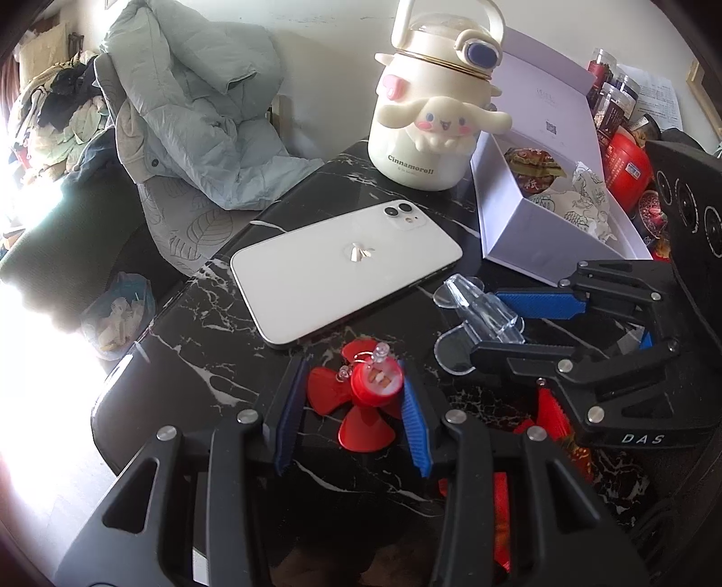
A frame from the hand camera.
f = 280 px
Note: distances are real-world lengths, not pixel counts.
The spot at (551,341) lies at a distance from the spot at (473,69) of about 20.5 cm.
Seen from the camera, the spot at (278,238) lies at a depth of 17.0 cm.
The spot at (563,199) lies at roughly 21.4 cm from the camera.
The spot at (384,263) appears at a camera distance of 16.9 cm.
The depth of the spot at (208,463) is 6.1 cm.
